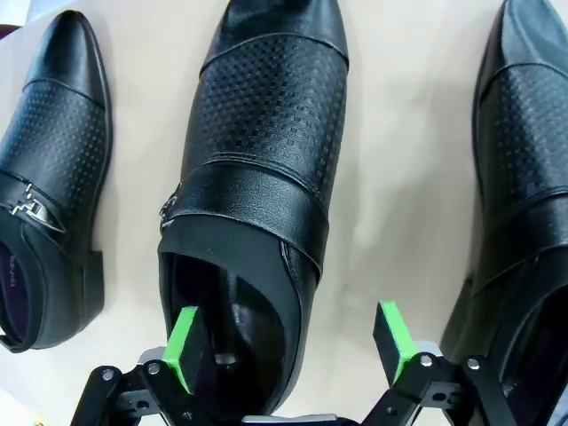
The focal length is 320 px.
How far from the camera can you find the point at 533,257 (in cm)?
10.1

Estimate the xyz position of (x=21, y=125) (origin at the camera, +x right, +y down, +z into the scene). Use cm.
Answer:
(-18.6, -6.7, 16.6)

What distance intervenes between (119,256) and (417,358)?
0.750 ft

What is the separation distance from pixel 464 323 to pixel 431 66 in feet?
0.498

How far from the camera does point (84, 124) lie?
0.625 ft

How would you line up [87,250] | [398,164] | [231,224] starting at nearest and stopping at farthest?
[231,224]
[398,164]
[87,250]

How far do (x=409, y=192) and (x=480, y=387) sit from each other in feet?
0.422

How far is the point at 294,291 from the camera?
0.117 m

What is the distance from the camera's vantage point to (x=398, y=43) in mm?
163

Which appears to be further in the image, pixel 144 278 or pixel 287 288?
pixel 144 278

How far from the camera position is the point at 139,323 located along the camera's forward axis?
0.814 feet

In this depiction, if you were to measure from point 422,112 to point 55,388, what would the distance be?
0.526 meters

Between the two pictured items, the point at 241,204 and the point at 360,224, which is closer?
the point at 241,204

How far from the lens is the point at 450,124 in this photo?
16.7cm

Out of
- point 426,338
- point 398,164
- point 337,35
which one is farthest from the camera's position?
point 426,338

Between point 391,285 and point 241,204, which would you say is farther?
point 391,285

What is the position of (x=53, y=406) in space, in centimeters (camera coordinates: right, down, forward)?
(-35.7, 29.0, 34.3)

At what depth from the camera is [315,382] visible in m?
0.225

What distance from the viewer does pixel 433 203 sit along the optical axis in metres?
0.180

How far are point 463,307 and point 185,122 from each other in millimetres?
221

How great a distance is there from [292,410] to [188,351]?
0.178 m

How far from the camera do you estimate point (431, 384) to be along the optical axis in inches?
3.27

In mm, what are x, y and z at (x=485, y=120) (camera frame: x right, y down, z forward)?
(110, -54, 146)
